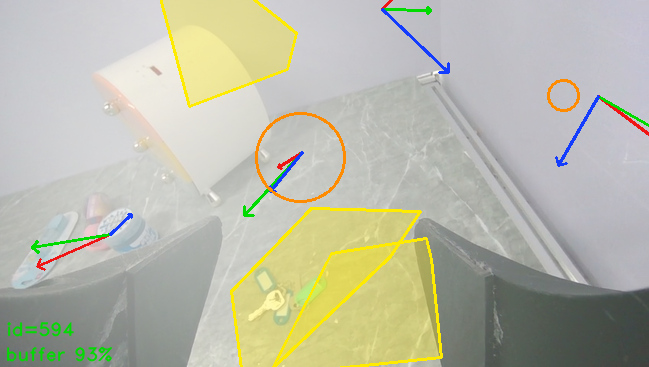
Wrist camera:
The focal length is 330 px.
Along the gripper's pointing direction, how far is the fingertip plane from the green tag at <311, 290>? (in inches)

That'd be 3.6in.

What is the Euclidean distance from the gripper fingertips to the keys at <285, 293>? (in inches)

It's 12.9in.

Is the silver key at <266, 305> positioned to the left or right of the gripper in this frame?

Easy: left.

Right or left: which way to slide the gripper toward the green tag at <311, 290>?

left

